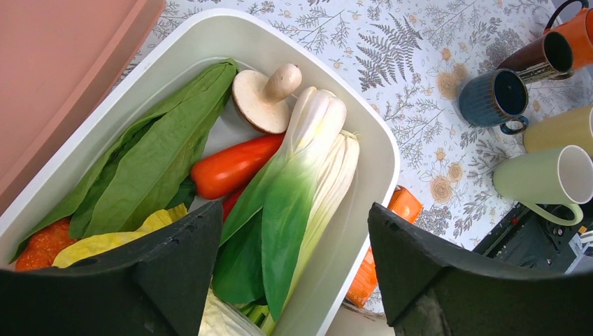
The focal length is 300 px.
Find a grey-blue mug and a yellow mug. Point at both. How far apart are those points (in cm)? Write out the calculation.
Grey-blue mug: at (489, 111), depth ≈ 44.6 cm
Yellow mug: at (563, 129), depth ≈ 47.0 cm
Offset across the image ≈ 13.5 cm
Depth offset = 47.0 - 44.6 = 2.4 cm
Total distance = √(offset across the image² + depth offset²) = √(13.5² + 2.4²) = 13.7 cm
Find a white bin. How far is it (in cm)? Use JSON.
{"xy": [221, 34], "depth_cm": 31.4}
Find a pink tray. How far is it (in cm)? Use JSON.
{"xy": [70, 41], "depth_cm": 30.2}
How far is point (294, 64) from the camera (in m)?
0.330
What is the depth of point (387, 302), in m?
0.115
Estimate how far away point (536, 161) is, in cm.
43.0
